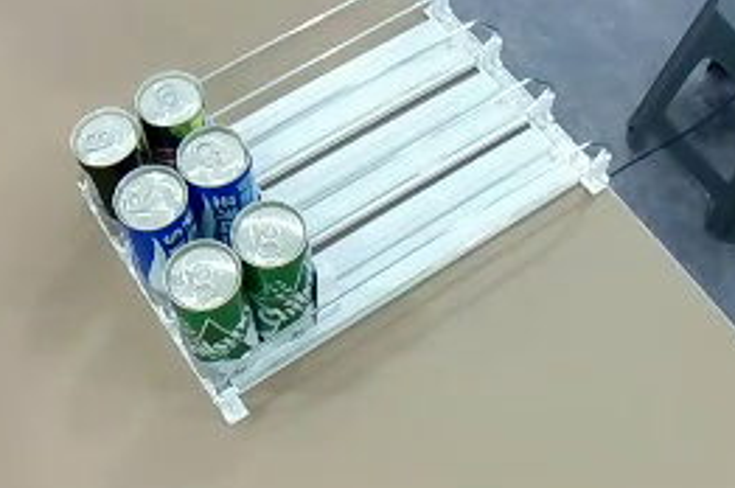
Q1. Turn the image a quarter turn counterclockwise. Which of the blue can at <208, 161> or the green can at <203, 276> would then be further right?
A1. the green can

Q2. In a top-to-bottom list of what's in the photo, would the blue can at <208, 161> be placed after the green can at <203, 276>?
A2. no

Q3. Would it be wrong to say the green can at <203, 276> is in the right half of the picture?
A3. yes

